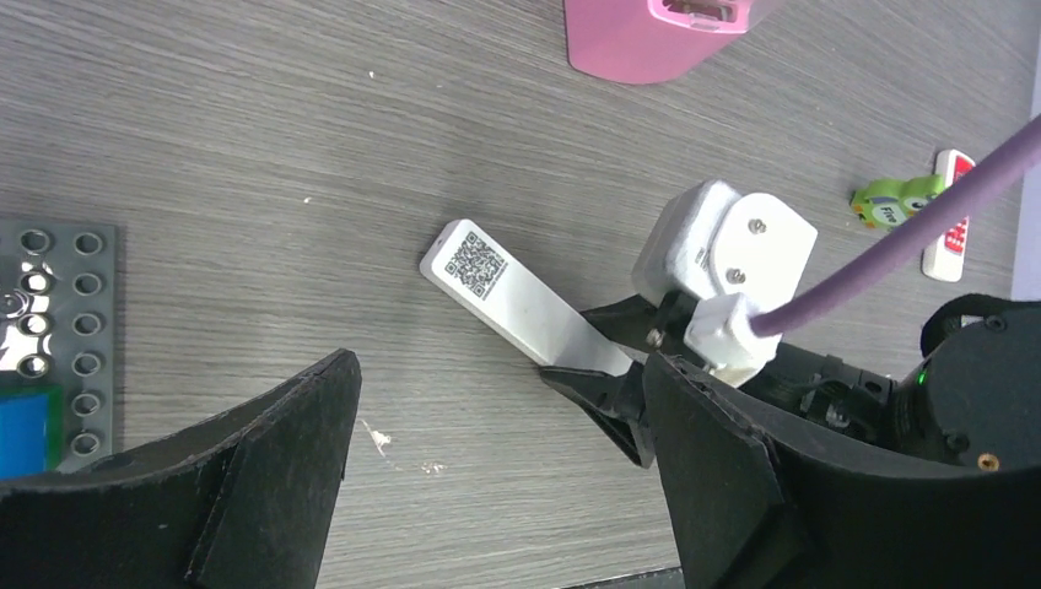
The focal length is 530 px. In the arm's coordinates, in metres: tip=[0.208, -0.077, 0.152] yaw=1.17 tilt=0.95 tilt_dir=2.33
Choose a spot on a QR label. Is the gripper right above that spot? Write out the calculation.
QR label: at (475, 266)
Where the gripper would land: (376, 325)
Gap right in the image ≈ 0.046 m
Gap up in the image ≈ 0.030 m
Image right, in the arm's axes = (cos(yaw), sin(yaw)) = (cos(1.17), sin(1.17)) = (0.390, 0.921)
Image up, in the arm's axes = (-sin(yaw), cos(yaw)) = (-0.921, 0.390)
Move = gap right * image right + gap up * image up = 0.046 * (0.390, 0.921) + 0.030 * (-0.921, 0.390) = (-0.010, 0.054) m
New position = tip + move = (0.208, -0.077) + (-0.010, 0.054) = (0.198, -0.023) m
Length of the move = sqrt((-0.010)^2 + 0.054^2) = 0.055 m
Lined up (within 0.02 m)? 0.055 >= 0.02, so no
